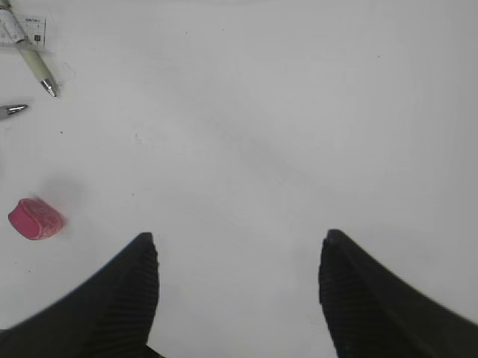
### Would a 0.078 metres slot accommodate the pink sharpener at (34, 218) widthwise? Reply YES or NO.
YES

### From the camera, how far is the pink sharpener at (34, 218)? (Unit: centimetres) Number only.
31.0

